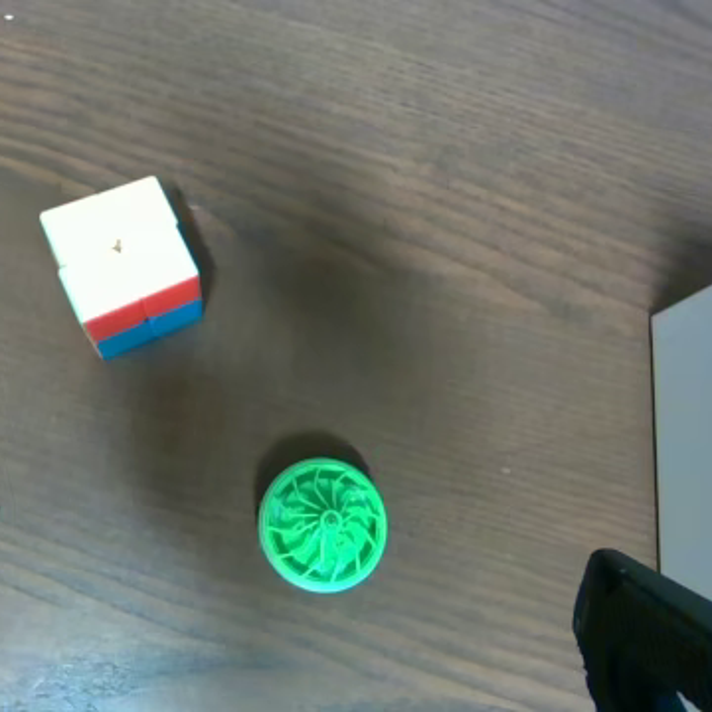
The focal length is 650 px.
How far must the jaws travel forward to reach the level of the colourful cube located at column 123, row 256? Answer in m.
0.169

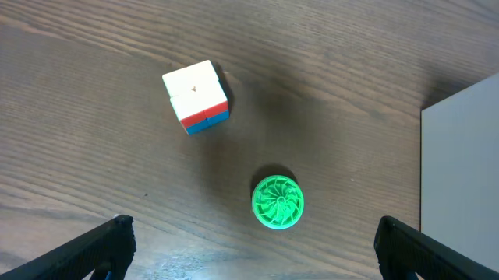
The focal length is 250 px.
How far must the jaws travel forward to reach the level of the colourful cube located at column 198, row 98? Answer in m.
0.159

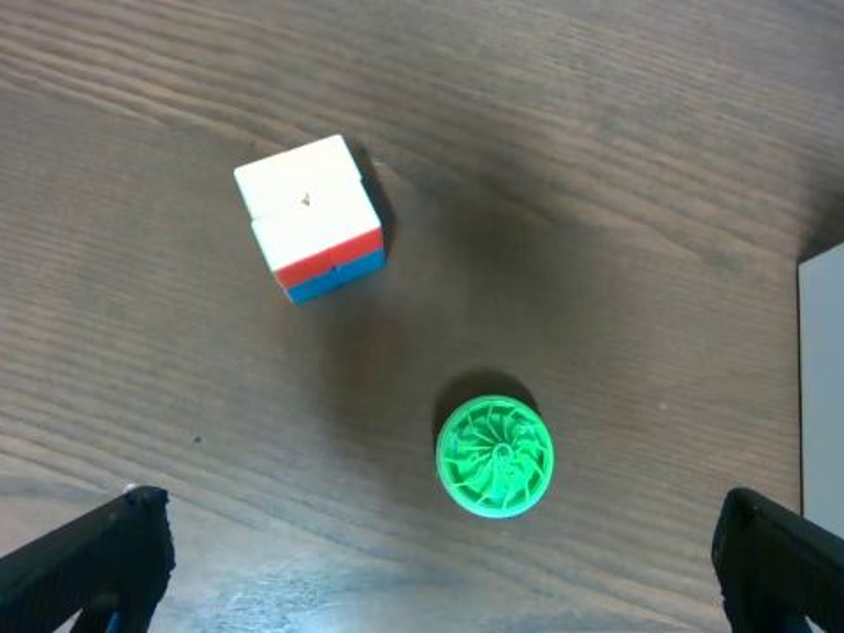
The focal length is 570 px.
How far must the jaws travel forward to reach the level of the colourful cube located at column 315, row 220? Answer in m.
0.159

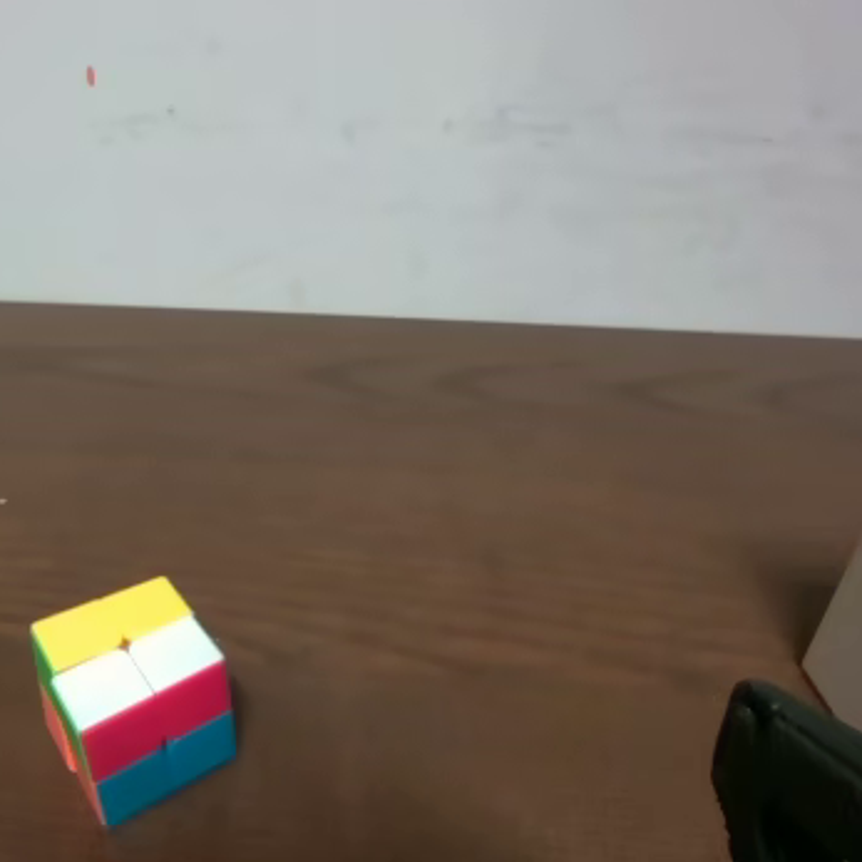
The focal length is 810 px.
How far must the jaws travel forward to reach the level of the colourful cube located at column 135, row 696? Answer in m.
0.111

